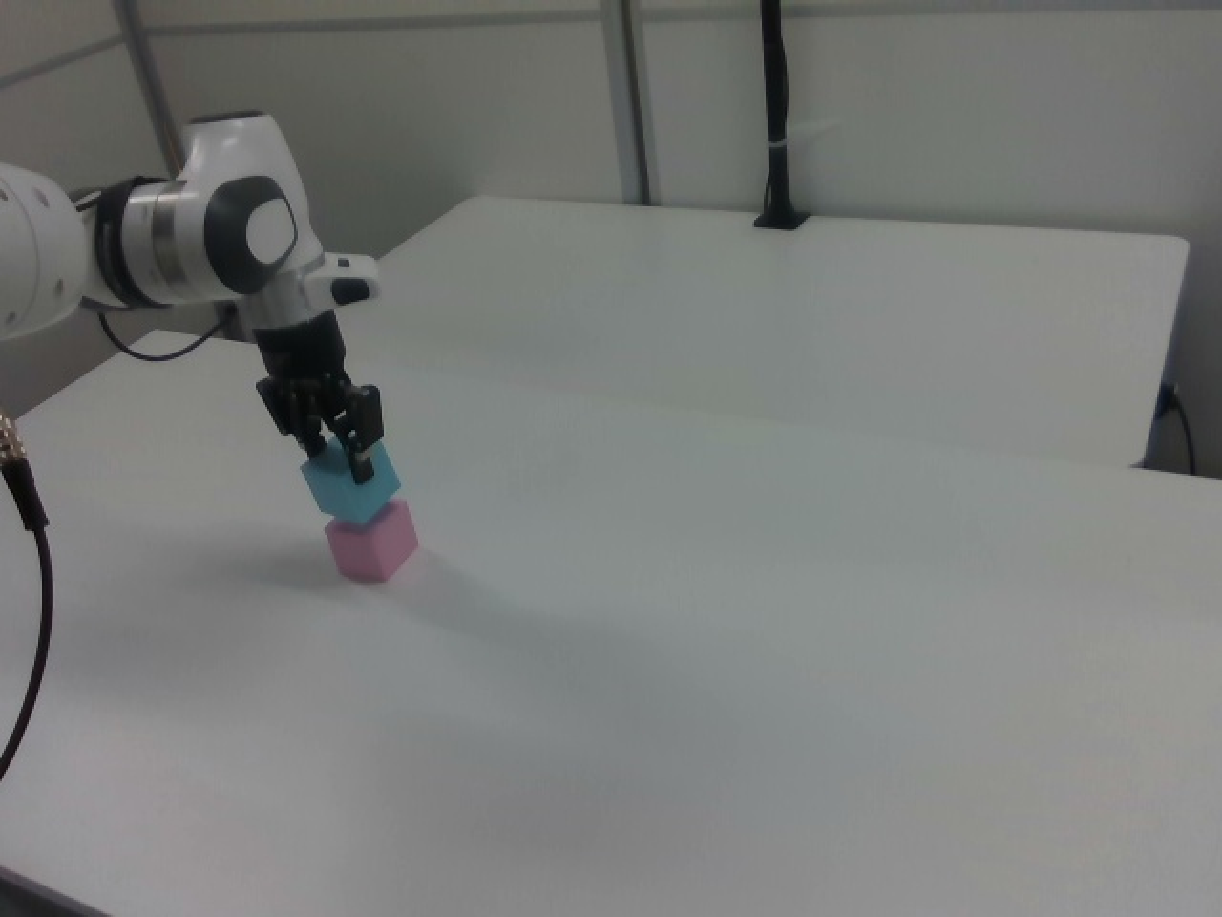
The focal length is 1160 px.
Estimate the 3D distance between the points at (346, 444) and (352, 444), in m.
0.006
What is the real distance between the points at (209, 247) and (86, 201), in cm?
12.5
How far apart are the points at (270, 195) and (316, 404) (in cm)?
21.9
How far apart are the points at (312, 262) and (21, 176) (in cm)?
33.9
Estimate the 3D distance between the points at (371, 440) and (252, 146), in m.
0.289
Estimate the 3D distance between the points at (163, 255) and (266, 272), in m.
0.079
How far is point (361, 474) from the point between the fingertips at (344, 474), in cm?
3.6
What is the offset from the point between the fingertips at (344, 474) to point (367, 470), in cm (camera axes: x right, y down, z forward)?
2.9, -0.4, -2.9
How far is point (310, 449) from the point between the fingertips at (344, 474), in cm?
4.1
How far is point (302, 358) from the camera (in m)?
1.053
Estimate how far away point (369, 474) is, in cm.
113.2
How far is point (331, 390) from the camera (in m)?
1.079
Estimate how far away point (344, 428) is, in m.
1.103
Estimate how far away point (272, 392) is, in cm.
113.4
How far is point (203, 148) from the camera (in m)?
0.941
